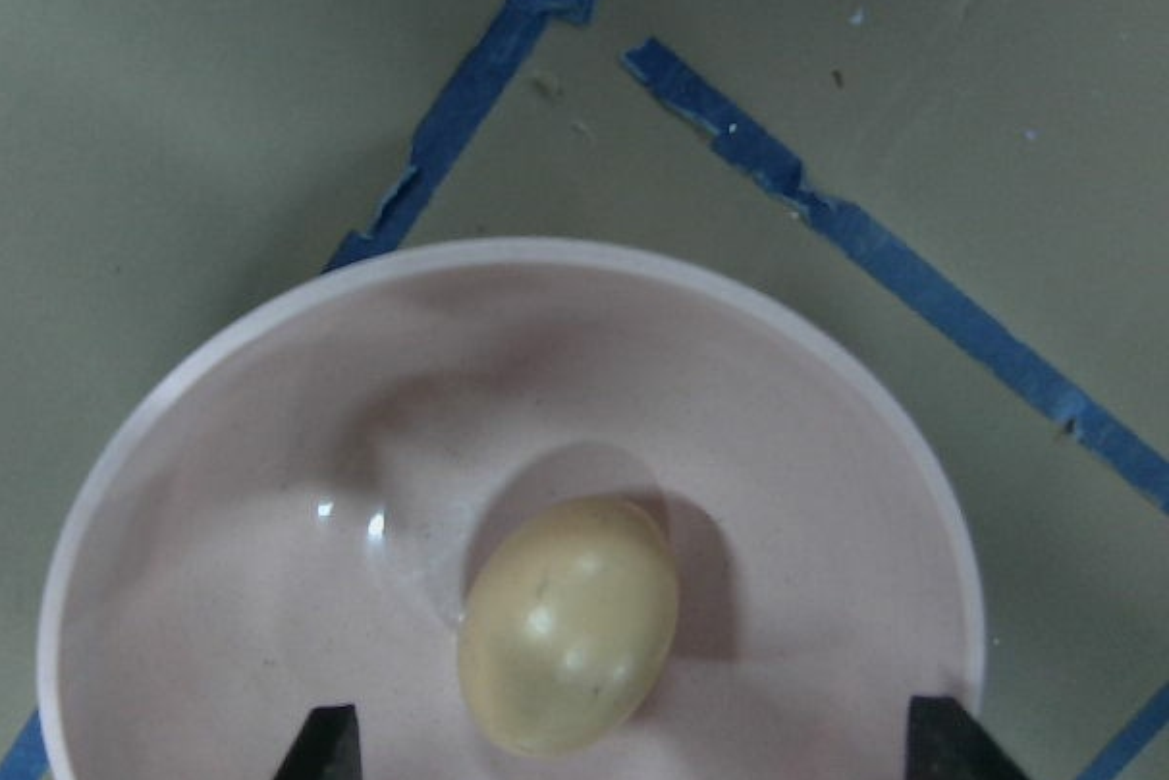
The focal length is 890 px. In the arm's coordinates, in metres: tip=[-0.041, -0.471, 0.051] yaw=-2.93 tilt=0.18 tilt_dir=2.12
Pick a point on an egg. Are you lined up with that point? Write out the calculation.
Egg: pixel (566, 632)
Where the gripper would land: (615, 676)
Error right in the picture ≈ -0.009 m
Error up in the picture ≈ 0.009 m
Picture right, in the arm's axes = (cos(yaw), sin(yaw)) = (cos(-2.93), sin(-2.93)) = (-0.978, -0.210)
Picture up, in the arm's axes = (-sin(yaw), cos(yaw)) = (0.210, -0.978)
Move = error right × picture right + error up × picture up = -0.009 × (-0.978, -0.210) + 0.009 × (0.210, -0.978) = (0.011, -0.007) m
Target = tip + move = (-0.041, -0.471) + (0.011, -0.007) = (-0.030, -0.478) m
Distance to move = √(0.011² + (-0.007)²) = 0.013 m
Lined up (within 0.02 m)? 0.013 < 0.02, so yes
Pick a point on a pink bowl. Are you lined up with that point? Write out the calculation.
Pink bowl: pixel (278, 531)
Where the gripper would land: (615, 676)
Error right in the picture ≈ -0.068 m
Error up in the picture ≈ 0.024 m
Picture right, in the arm's axes = (cos(yaw), sin(yaw)) = (cos(-2.93), sin(-2.93)) = (-0.978, -0.210)
Picture up, in the arm's axes = (-sin(yaw), cos(yaw)) = (0.210, -0.978)
Move = error right × picture right + error up × picture up = -0.068 × (-0.978, -0.210) + 0.024 × (0.210, -0.978) = (0.072, -0.009) m
Target = tip + move = (-0.041, -0.471) + (0.072, -0.009) = (0.031, -0.480) m
Distance to move = √(0.072² + (-0.009)²) = 0.073 m
Lined up (within 0.02 m)? 0.073 ≥ 0.02, so no
